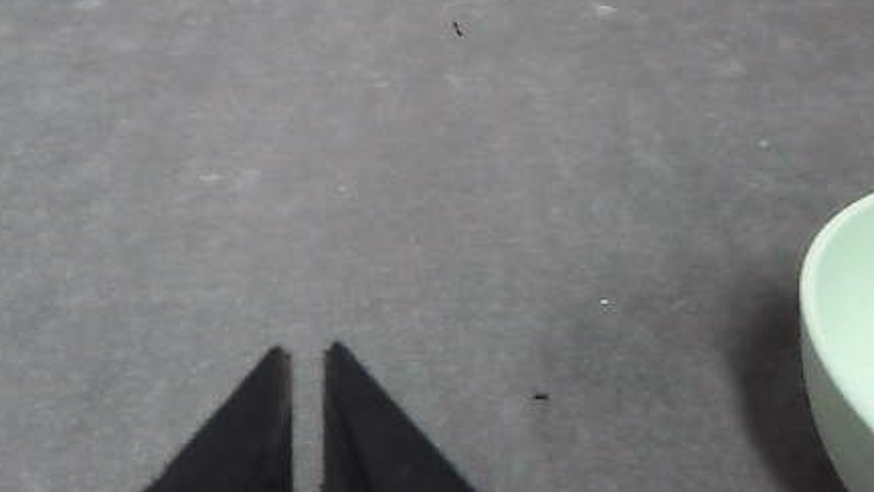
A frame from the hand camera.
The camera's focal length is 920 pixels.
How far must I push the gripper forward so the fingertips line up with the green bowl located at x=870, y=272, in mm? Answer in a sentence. Along the gripper's pointing direction, the green bowl located at x=870, y=272 lies ahead of the fingertips by 110 millimetres.
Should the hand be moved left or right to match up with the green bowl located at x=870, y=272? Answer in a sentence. Compared with the jaws, the green bowl located at x=870, y=272 is off to the right.
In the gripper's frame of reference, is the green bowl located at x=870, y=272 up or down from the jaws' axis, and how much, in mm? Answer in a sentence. For the arm to point straight at the green bowl located at x=870, y=272, its up/down shift in the gripper's own frame is 43 millimetres down.
